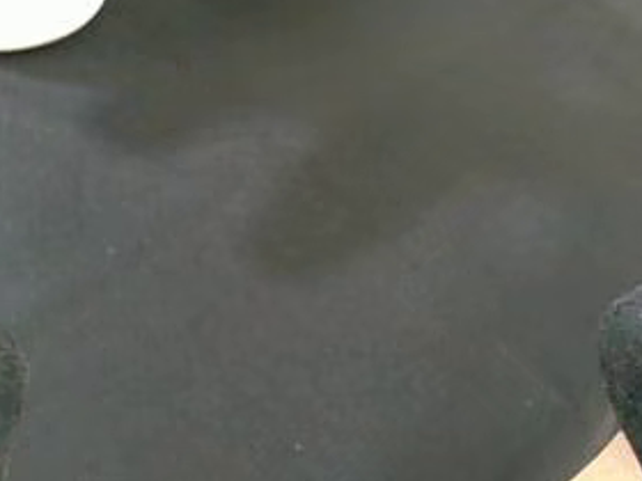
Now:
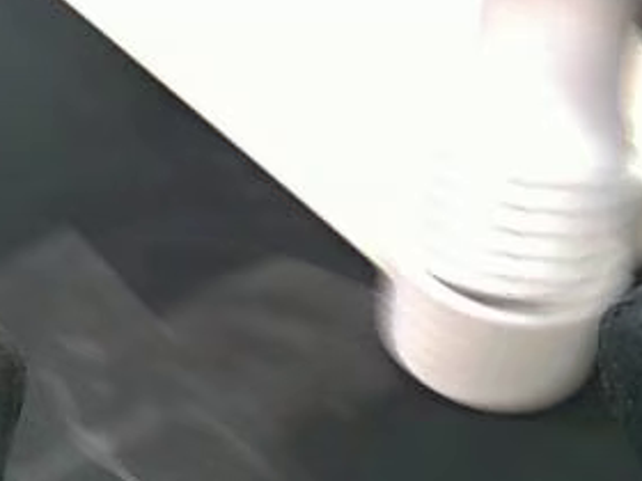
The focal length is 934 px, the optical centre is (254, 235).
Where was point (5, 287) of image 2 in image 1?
out of view
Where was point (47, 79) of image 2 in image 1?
out of view
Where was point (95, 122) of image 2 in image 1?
out of view
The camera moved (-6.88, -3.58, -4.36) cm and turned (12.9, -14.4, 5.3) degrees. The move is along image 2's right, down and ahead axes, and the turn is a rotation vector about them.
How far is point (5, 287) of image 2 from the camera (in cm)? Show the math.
Match in image 1: out of view, so can't triangulate
Estimated depth ≈ 28.9 cm
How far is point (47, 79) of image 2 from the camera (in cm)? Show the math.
Match in image 1: out of view, so can't triangulate
Estimated depth ≈ 38.1 cm
